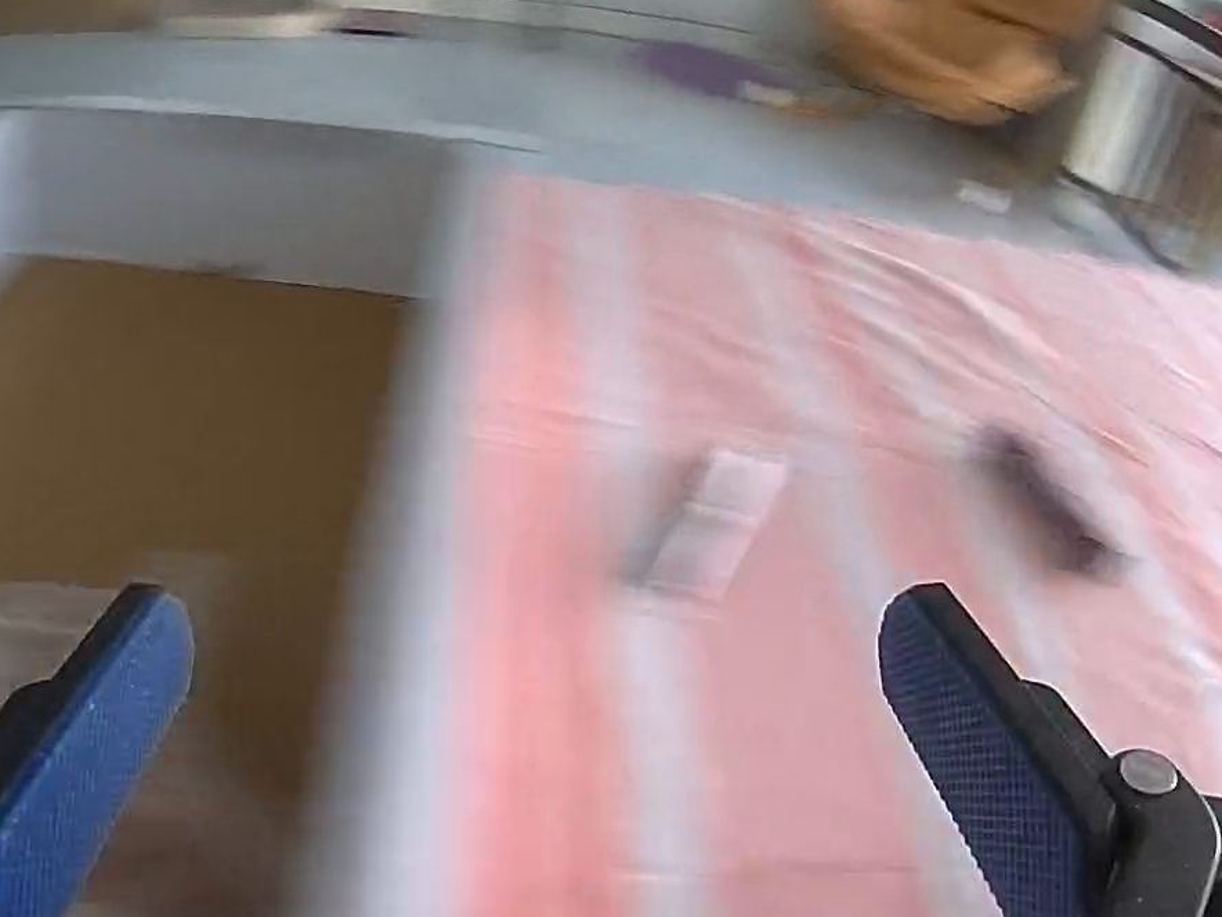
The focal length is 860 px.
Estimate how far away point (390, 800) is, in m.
0.23
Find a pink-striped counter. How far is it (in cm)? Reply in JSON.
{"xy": [866, 852], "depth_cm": 23.1}
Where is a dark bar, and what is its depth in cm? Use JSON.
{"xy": [1045, 499], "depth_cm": 37.9}
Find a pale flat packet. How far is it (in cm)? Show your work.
Position in the image: (707, 520)
Edges: (674, 504), (749, 545)
Size in the image = sqrt((749 - 674)^2 + (545 - 504)^2) = 85 px
Real size: about 3.7 cm
Distance from the camera = focal length * real size / size in the image = 860 * 3.7 / 85 = 37.4 cm
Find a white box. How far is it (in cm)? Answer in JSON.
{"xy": [382, 506], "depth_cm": 32.5}
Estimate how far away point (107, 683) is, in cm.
8.4
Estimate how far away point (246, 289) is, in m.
0.42
